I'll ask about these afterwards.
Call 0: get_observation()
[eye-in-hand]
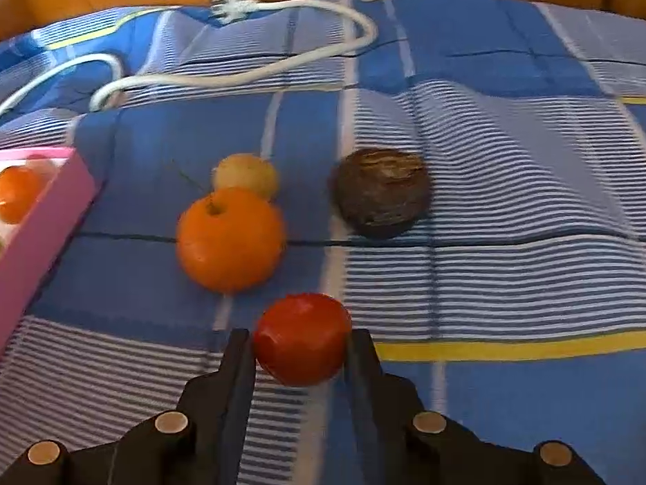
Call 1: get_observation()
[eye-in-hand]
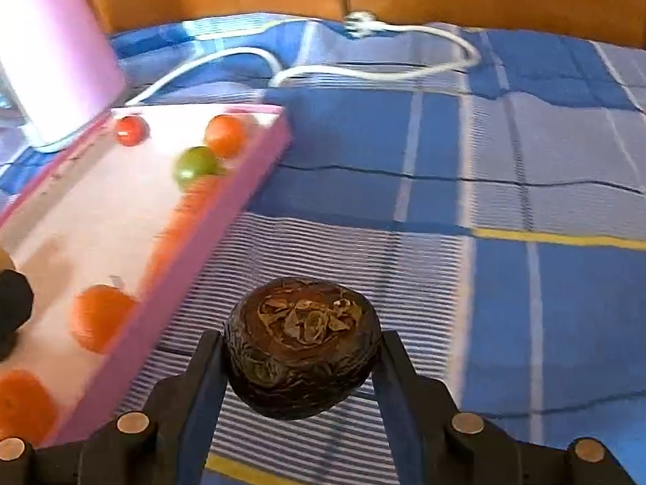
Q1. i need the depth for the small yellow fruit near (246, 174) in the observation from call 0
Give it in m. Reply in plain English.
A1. The range from the camera to the small yellow fruit near (246, 174) in the observation from call 0 is 0.181 metres.

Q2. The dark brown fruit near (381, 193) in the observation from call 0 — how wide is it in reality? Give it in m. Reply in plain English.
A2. Width-wise, the dark brown fruit near (381, 193) in the observation from call 0 comes in at 0.040 metres.

